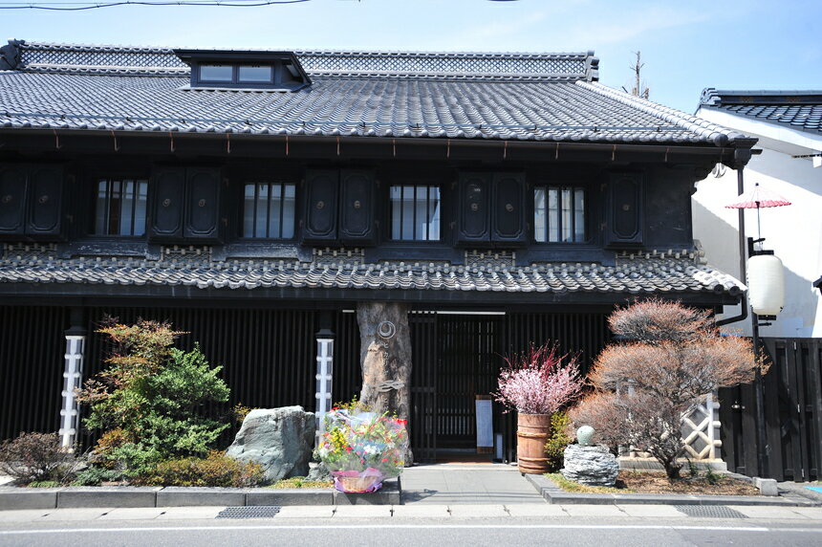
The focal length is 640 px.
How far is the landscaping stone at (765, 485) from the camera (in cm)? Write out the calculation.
Edge pixels: (754, 485), (777, 485)
Actual size: about 34.8 cm
Apparent size = 777 - 754 = 23 px
Distance from the camera = focal length * actual size / apparent size = 640 * 34.8 / 23 = 968.3 cm
